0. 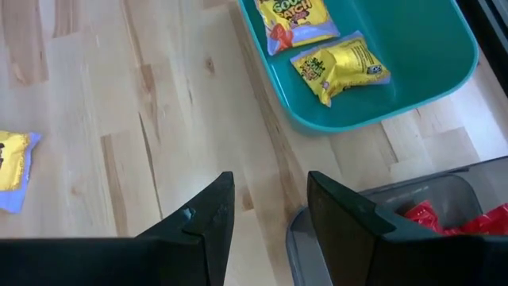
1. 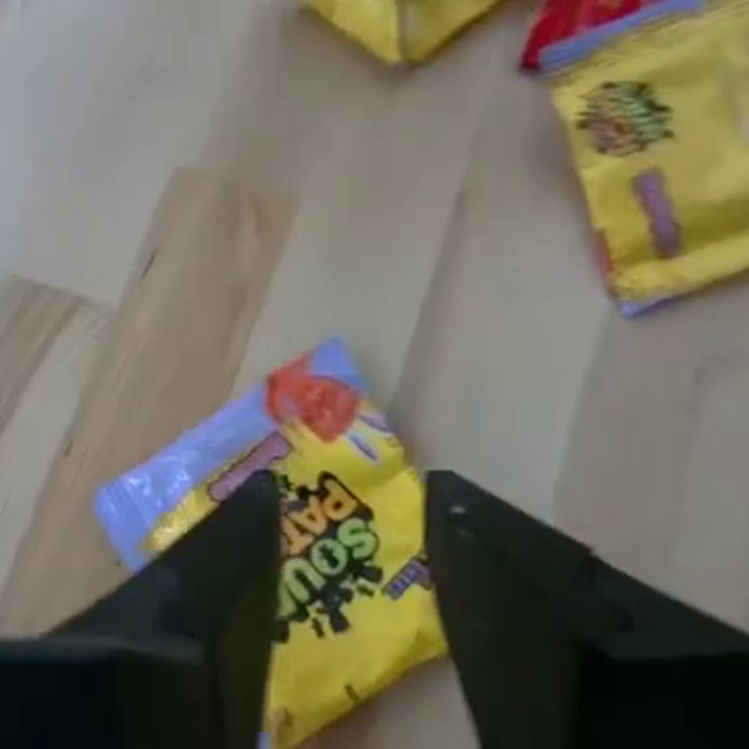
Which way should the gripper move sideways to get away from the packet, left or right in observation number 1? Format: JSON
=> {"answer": "left"}
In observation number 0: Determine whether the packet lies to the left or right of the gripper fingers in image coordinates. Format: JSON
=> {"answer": "right"}
